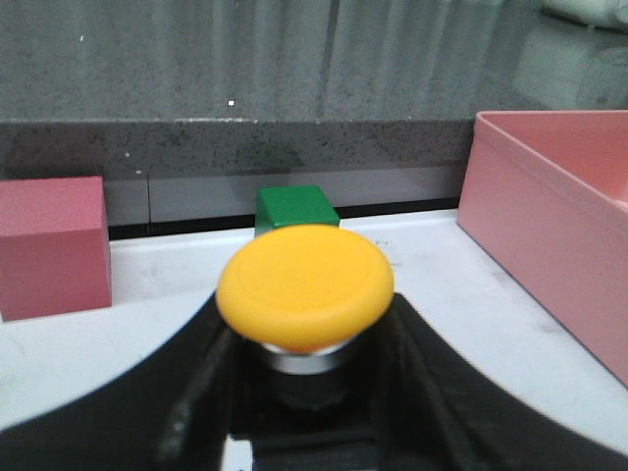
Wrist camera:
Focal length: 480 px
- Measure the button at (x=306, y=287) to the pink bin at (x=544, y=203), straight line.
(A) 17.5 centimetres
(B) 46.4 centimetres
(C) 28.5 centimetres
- (C)
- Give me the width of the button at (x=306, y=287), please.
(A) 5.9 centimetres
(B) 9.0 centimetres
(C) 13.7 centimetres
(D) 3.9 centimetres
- (D)
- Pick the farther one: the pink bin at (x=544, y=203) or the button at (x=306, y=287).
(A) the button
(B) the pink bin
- (B)
